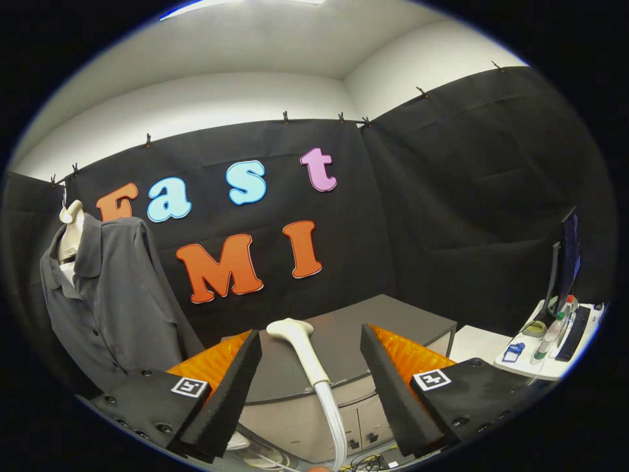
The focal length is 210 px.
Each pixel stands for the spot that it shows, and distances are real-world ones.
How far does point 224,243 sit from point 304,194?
551 millimetres

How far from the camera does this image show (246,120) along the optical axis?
1201mm

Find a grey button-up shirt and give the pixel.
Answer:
[109,298]

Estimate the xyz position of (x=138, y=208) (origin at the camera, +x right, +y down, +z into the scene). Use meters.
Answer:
(-0.899, -0.178, 0.820)

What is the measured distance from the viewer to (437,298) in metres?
1.13

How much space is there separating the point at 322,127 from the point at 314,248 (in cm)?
95.7

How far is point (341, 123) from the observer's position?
139.9 centimetres

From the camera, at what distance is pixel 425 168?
3.593 feet

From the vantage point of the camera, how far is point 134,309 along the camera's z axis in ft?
0.90

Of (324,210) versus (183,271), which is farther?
(324,210)

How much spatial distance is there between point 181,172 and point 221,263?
599mm

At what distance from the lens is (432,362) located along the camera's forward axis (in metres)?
0.08

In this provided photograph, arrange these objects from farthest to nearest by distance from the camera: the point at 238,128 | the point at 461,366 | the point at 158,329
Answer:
the point at 238,128 → the point at 158,329 → the point at 461,366

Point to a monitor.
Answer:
[565,263]

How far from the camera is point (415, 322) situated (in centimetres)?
43.2

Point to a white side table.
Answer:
[538,368]

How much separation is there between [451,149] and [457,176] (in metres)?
0.18

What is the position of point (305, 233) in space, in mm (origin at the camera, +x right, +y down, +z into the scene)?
(-49, -19, 1203)

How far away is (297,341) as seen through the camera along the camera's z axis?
430 mm

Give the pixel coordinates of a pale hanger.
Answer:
(71, 230)

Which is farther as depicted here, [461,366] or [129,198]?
[129,198]
